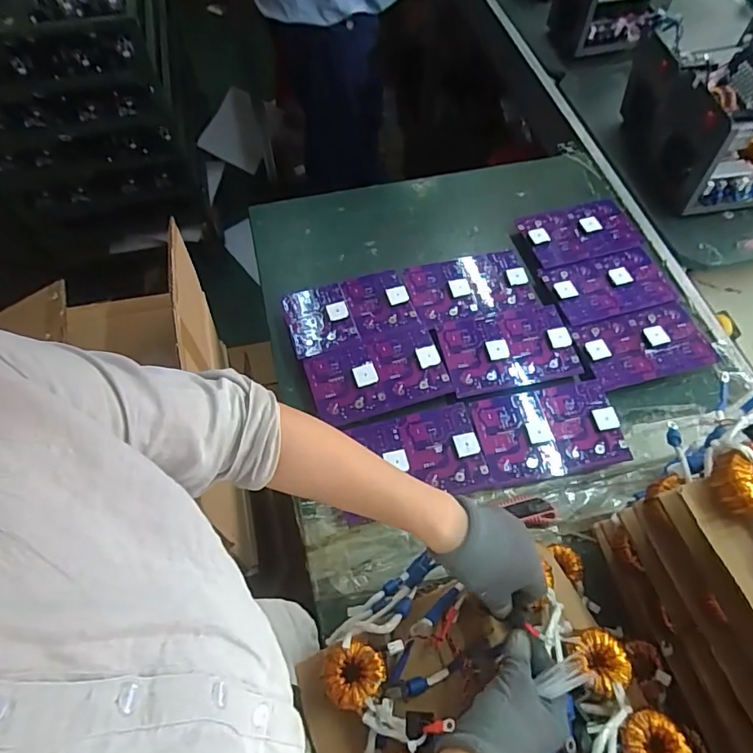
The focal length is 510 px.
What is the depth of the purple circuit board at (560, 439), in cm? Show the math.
Edges: (480, 447), (617, 418)
Real size ≈ 19.9 cm
Size in pixels = √((617 - 480)² + (447 - 418)²) = 140 px
Depth = focal length · real size / size in pixels = 510 · 19.9 / 140 = 72.5 cm
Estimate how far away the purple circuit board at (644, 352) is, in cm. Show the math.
Edges: (582, 363), (702, 333)
Real size ≈ 19.0 cm
Size in pixels = √((702 - 582)² + (363 - 333)²) = 124 px
Depth = focal length · real size / size in pixels = 510 · 19.0 / 124 = 78.1 cm
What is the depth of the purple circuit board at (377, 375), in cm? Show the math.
Edges: (311, 395), (441, 356)
Real size ≈ 20.1 cm
Size in pixels = √((441 - 311)² + (395 - 356)²) = 136 px
Depth = focal length · real size / size in pixels = 510 · 20.1 / 136 = 75.4 cm
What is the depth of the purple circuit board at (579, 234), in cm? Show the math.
Edges: (529, 245), (630, 220)
Real size ≈ 18.7 cm
Size in pixels = √((630 - 529)² + (245 - 220)²) = 104 px
Depth = focal length · real size / size in pixels = 510 · 18.7 / 104 = 91.7 cm
